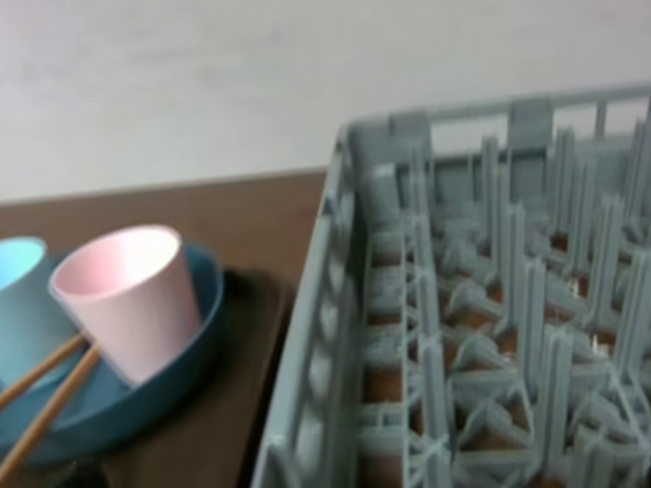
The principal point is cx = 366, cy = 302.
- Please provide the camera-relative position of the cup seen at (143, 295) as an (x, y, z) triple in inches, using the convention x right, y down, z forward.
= (-4.9, -0.1, 12.0)
